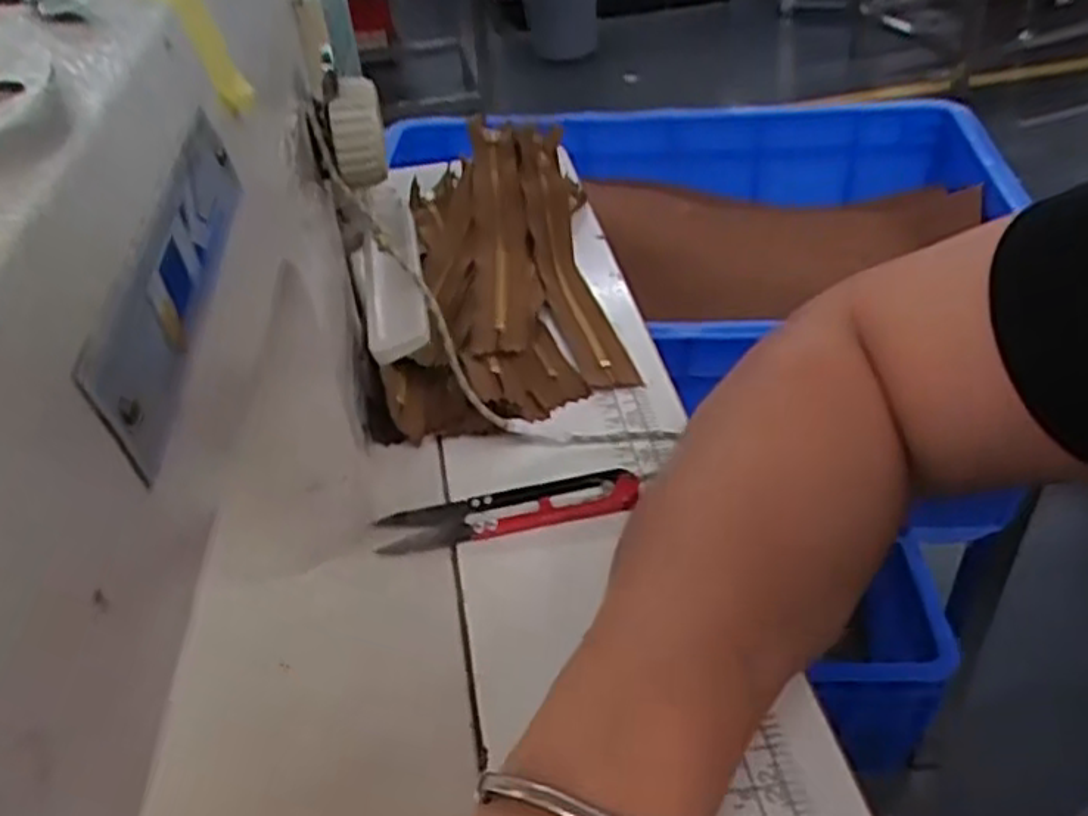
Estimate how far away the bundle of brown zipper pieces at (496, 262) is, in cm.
49.2
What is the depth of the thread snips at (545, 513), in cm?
37.6
